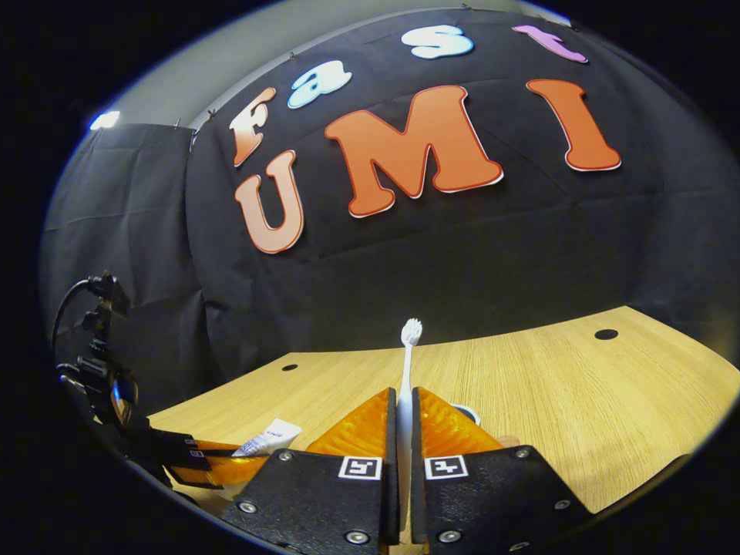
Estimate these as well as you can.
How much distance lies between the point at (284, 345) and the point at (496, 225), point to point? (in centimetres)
85.7 cm.
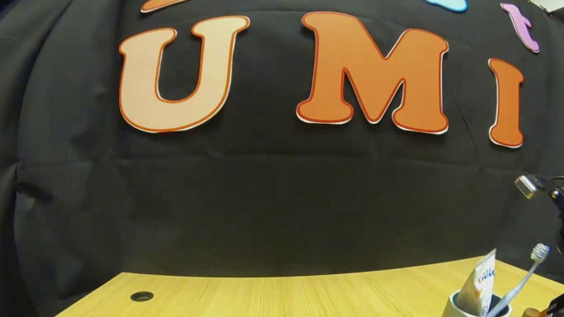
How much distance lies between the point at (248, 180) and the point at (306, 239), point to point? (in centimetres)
21.1 cm.
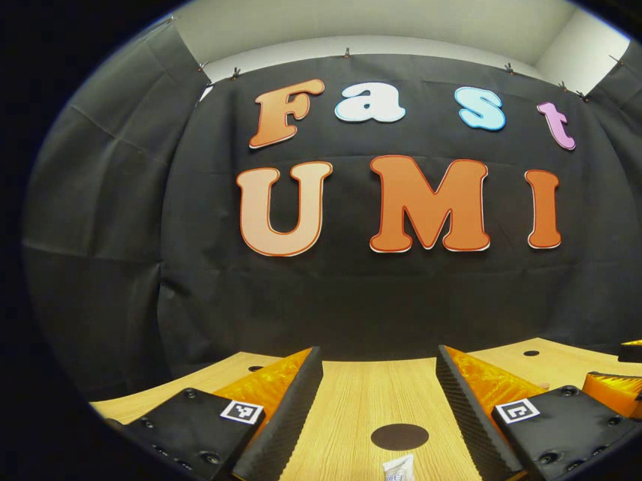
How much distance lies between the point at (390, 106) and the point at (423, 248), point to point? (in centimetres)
42.4 cm.
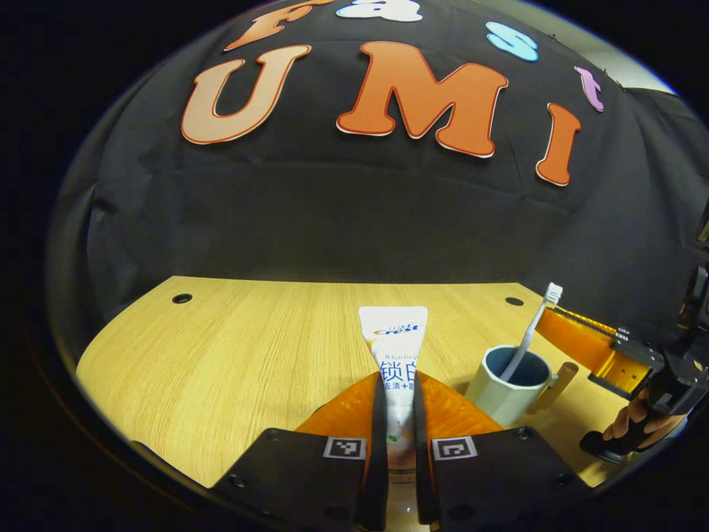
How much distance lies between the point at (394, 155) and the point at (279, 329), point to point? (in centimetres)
47.4 cm.
